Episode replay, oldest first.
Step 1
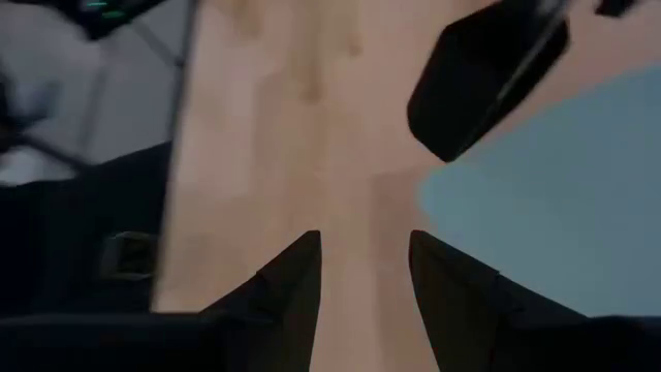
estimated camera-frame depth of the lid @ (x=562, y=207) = 21.3 centimetres
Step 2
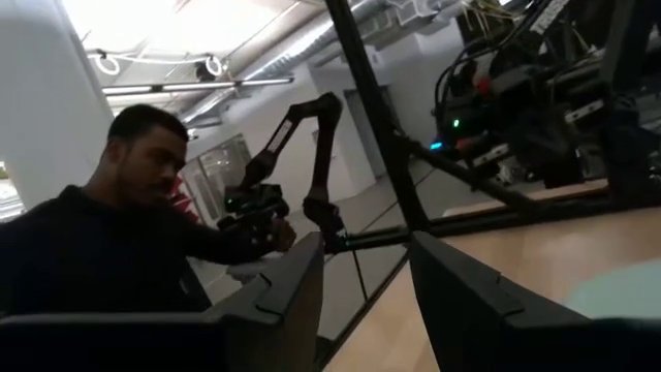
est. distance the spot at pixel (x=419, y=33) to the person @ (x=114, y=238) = 419.1 centimetres
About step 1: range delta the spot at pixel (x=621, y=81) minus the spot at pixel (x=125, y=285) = -12.6 centimetres
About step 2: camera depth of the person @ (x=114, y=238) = 65.8 centimetres
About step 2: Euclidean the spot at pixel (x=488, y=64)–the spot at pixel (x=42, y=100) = 236.5 centimetres
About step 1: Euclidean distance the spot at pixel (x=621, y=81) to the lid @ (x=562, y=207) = 9.3 centimetres
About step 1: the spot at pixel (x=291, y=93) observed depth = 35.0 centimetres
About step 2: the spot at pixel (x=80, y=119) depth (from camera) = 202.2 centimetres
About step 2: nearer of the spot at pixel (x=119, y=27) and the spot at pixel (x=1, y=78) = the spot at pixel (x=1, y=78)
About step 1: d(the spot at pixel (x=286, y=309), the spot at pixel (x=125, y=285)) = 35.8 centimetres
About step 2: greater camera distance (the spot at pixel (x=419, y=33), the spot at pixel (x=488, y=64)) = the spot at pixel (x=419, y=33)
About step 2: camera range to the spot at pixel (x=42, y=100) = 189.0 centimetres
